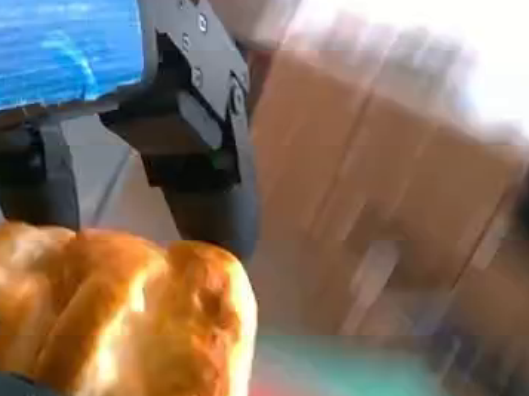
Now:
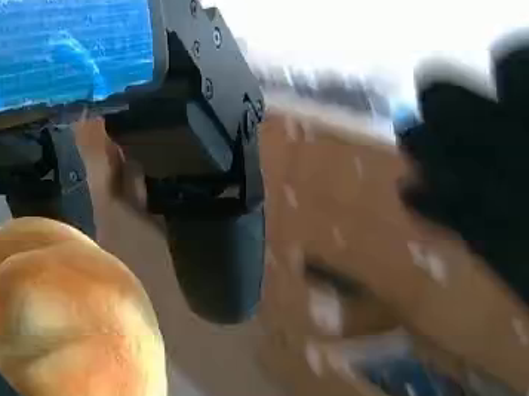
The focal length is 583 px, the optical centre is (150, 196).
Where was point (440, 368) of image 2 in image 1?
[481, 328]
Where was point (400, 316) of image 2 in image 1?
[449, 273]
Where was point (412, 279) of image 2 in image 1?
[469, 240]
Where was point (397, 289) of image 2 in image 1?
[451, 247]
